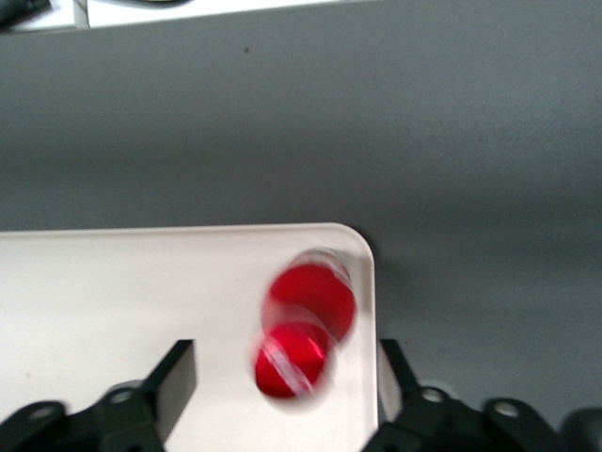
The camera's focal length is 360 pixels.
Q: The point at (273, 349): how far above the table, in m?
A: About 0.166m.
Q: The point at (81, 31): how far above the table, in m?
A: About 0.000m.
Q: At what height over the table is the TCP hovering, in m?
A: About 0.140m.
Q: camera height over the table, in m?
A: About 0.293m.
